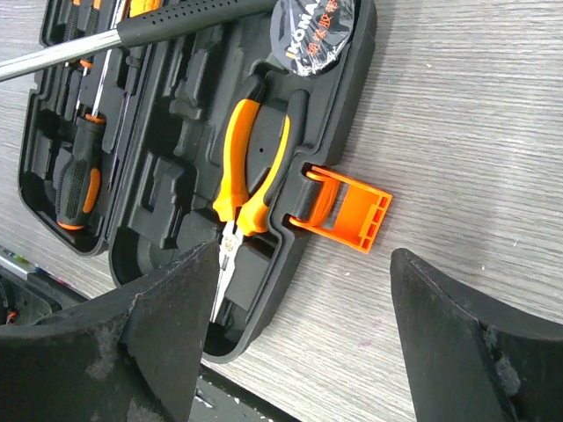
Estimate the camera's range to the printed label near (318,30). A rough figure will do. Use a full sentence. Measured from the camera, the printed label near (318,30) is 21 centimetres away.
Judge whether the surface at (129,33) lies more than 20 centimetres away from the camera. Yes.
How far does the orange latch near (345,211) lie from the point of view of this shot? A rough figure will do. Use a full sentence. From the viewpoint of this photo, the orange latch near (345,211) is 22 centimetres away.
